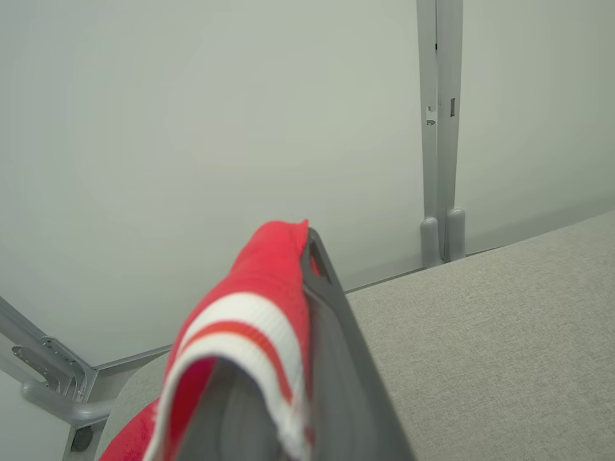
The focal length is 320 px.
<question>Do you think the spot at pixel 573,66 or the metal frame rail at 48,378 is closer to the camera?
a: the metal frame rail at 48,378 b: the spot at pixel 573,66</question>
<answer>b: the spot at pixel 573,66</answer>
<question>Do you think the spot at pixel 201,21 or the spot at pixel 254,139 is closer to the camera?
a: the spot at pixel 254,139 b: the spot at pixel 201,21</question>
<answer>b: the spot at pixel 201,21</answer>
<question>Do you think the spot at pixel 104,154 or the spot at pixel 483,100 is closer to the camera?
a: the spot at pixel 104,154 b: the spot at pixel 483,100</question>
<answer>a: the spot at pixel 104,154</answer>
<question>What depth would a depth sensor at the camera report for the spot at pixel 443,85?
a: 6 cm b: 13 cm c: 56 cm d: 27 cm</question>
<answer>c: 56 cm</answer>
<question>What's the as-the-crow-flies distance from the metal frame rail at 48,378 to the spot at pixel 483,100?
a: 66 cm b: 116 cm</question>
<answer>b: 116 cm</answer>
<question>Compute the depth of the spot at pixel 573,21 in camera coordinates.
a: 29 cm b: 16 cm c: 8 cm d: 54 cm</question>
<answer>d: 54 cm</answer>
